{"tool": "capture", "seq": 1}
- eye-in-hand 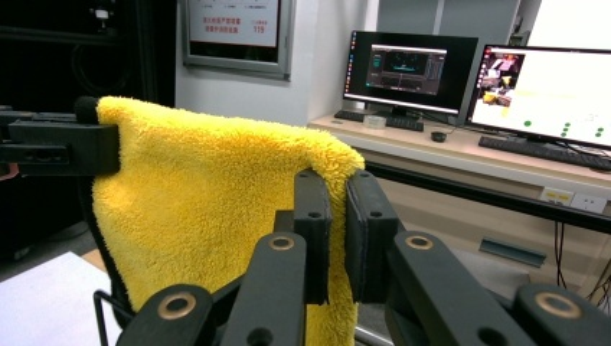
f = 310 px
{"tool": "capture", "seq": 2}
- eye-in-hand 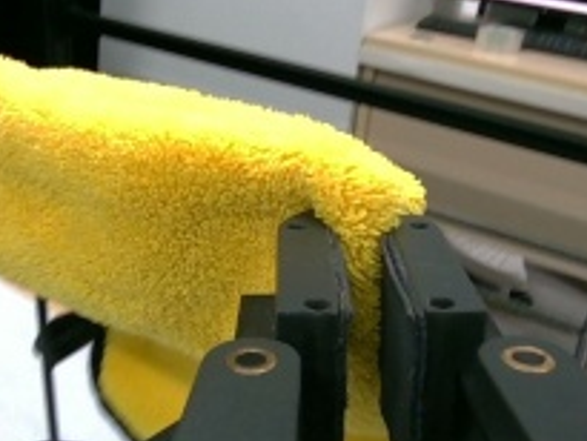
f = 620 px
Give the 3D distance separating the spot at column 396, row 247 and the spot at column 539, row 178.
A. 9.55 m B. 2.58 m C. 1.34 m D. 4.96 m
C. 1.34 m
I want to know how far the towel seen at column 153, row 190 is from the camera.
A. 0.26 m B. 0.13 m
B. 0.13 m
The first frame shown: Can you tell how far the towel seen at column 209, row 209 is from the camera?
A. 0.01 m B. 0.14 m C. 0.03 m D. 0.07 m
B. 0.14 m
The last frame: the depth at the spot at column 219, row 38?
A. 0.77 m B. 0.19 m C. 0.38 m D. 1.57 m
D. 1.57 m
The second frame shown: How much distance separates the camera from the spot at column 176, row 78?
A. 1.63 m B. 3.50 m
A. 1.63 m
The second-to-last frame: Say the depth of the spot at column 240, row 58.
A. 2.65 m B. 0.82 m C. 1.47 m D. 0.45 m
C. 1.47 m
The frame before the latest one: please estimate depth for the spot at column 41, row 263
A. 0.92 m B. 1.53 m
B. 1.53 m
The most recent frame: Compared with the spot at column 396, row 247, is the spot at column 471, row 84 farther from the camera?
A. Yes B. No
A. Yes
